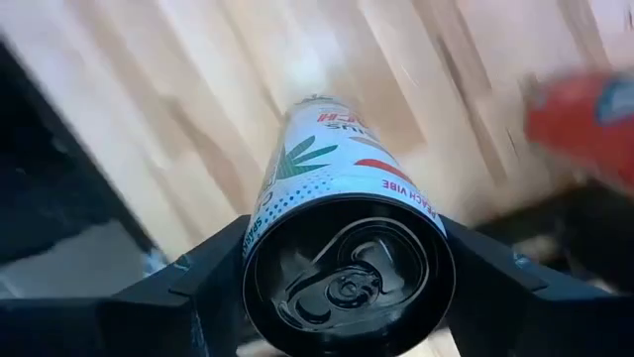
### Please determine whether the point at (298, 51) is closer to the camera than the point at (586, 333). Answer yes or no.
No.

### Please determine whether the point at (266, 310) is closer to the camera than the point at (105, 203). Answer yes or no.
Yes.

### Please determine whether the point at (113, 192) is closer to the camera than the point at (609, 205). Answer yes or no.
No.

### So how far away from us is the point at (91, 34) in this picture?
26.7 centimetres.

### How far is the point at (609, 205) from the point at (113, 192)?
41.6 centimetres.

